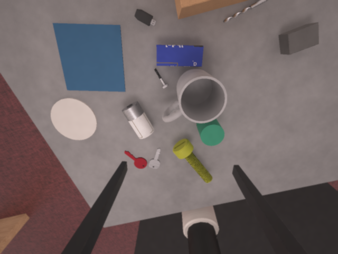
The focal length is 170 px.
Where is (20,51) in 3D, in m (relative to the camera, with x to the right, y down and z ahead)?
(-0.245, -0.125, 0.287)

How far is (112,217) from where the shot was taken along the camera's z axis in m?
0.450

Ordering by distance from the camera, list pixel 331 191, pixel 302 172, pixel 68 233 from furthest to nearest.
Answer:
pixel 68 233, pixel 331 191, pixel 302 172

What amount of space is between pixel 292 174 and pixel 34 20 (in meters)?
0.567

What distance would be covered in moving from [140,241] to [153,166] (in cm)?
43.0

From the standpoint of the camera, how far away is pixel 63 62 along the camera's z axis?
0.292m

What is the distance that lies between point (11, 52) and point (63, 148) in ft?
0.617

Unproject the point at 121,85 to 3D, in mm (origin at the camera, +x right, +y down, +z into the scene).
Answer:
(-83, -74, 307)

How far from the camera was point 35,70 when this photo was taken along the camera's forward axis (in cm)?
30.0

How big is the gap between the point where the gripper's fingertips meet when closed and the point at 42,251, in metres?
2.607

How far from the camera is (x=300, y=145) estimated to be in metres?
0.358

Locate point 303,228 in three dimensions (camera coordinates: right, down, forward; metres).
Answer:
(0.406, 0.306, 0.528)

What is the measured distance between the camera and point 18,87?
12.27 inches

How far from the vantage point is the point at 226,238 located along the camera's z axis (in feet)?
1.861

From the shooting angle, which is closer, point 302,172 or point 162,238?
point 302,172

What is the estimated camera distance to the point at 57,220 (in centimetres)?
170.6

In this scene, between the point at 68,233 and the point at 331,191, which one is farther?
the point at 68,233

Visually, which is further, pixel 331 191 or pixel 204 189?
pixel 331 191

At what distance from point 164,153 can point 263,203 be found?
0.265m

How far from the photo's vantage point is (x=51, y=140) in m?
0.357

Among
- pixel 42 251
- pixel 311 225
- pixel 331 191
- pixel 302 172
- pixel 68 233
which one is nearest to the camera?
pixel 302 172

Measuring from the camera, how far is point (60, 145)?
362 millimetres

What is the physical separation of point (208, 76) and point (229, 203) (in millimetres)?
606

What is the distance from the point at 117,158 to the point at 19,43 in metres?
0.260

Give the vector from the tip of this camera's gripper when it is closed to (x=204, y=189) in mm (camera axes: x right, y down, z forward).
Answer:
(74, 109, 253)

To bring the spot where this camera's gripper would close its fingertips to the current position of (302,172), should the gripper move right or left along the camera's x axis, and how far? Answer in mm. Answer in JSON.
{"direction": "right", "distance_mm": 287}
